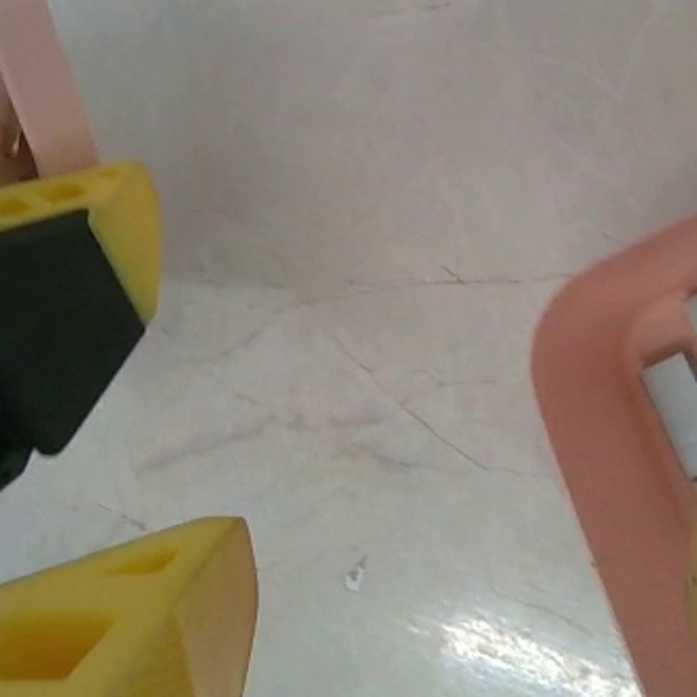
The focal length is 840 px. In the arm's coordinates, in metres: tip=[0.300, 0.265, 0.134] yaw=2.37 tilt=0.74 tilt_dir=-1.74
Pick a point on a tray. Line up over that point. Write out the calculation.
Tray: at (602, 372)
Going straight down, the gripper lands at: (692, 450)
Gap right in the picture ≈ -0.019 m
Gap up in the picture ≈ 0.018 m
Picture right, in the arm's axes = (cos(yaw), sin(yaw)) = (cos(2.37), sin(2.37)) = (-0.717, 0.697)
Picture up, in the arm's axes = (-sin(yaw), cos(yaw)) = (-0.697, -0.717)
Move = gap right × picture right + gap up × picture up = -0.019 × (-0.717, 0.697) + 0.018 × (-0.697, -0.717) = (0.001, -0.026) m
Target = tip + move = (0.300, 0.265) + (0.001, -0.026) = (0.301, 0.239) m
Length of the move = √(0.001² + (-0.026)²) = 0.026 m
Lined up before moving (within 0.02 m)? 0.026 ≥ 0.02, so no
